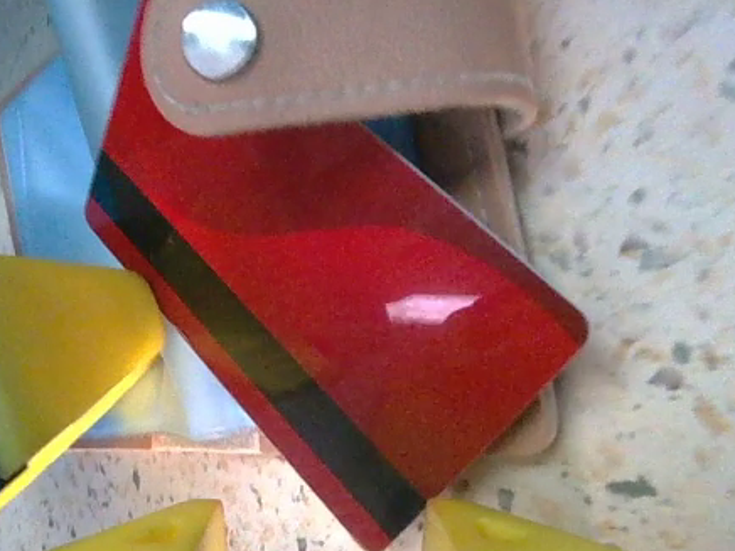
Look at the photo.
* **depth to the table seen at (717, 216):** 75 millimetres
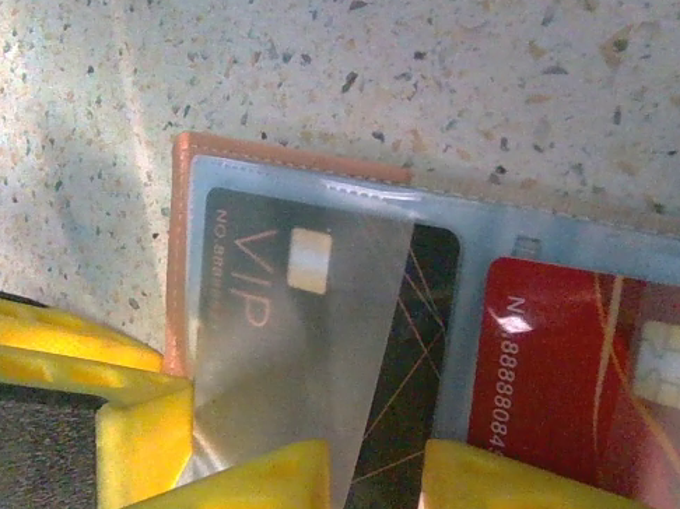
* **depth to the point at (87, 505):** 90 millimetres
